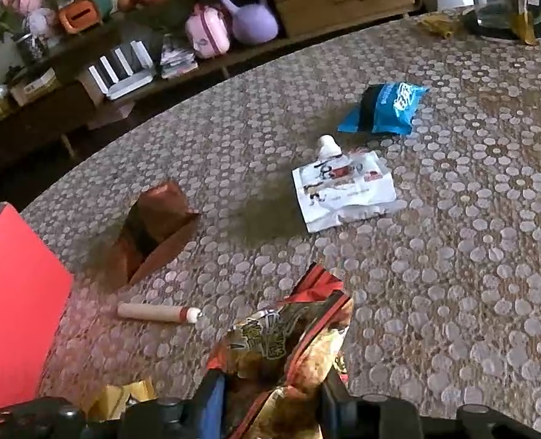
* **further back: the spot at pixel (51, 73) or the spot at pixel (403, 332):** the spot at pixel (51, 73)
* **the brown pillow bag at pixel (155, 233) distance from lens:** 36 cm
* **measured depth of the chip bag at pixel (282, 381):** 12 cm
* **range to the sausage stick at pixel (155, 314):** 34 cm
